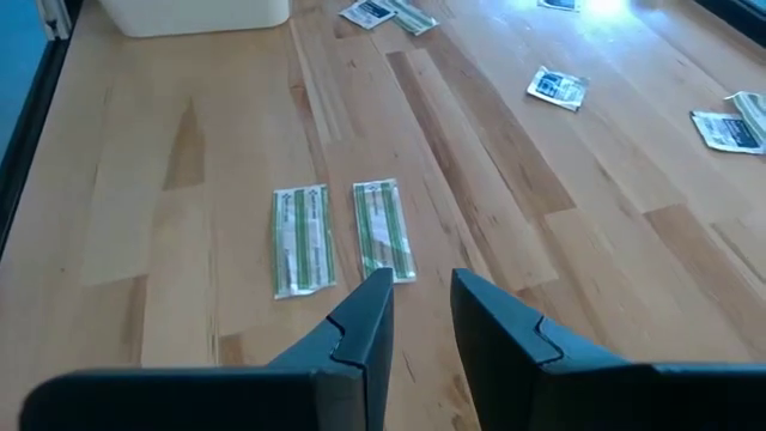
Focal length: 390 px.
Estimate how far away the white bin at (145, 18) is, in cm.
39.0
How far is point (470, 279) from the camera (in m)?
0.10
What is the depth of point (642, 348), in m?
0.24
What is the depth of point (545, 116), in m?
0.35
